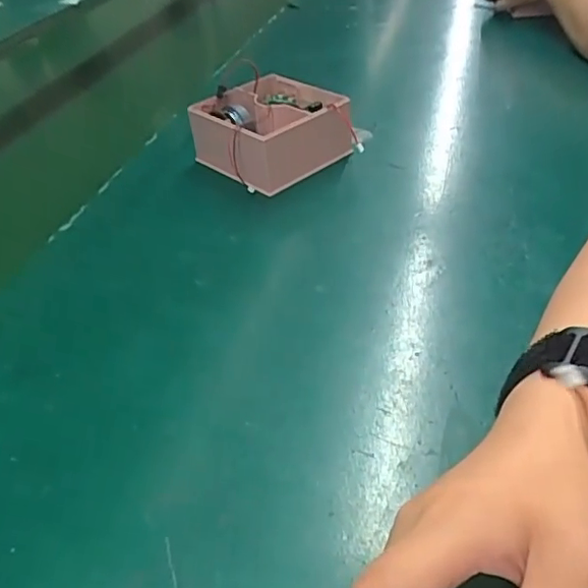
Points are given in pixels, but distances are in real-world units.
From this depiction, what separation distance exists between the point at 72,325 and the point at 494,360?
0.255 metres

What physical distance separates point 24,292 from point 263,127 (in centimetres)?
22.2

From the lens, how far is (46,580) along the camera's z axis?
0.243m

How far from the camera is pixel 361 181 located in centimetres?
48.2

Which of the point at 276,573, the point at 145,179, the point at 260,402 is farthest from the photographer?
the point at 145,179

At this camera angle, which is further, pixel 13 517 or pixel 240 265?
pixel 240 265

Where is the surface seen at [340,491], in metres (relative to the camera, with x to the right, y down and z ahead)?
(0.021, 0.090, 0.263)

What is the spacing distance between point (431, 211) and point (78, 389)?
0.272 meters

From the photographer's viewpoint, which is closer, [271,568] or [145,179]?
[271,568]

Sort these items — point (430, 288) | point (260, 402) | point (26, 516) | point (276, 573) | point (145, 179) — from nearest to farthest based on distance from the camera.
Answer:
point (276, 573), point (26, 516), point (260, 402), point (430, 288), point (145, 179)

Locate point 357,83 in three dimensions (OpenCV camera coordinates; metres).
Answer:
(0.099, -0.327, 0.903)

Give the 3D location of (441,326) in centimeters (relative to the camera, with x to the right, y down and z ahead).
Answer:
(8.8, 1.9, 34.3)

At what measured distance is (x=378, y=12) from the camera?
36.62 inches

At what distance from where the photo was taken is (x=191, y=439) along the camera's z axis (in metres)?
0.293

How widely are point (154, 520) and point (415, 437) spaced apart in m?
0.128

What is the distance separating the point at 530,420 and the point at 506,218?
238mm

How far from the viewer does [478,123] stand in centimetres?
55.1

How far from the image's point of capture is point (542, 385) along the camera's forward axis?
23.4 cm

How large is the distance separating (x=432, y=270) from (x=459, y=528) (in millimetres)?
227

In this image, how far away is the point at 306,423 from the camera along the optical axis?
0.297 metres

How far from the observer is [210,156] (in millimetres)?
512

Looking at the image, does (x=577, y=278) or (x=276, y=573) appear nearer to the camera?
(x=276, y=573)

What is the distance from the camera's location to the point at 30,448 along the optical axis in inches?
11.66
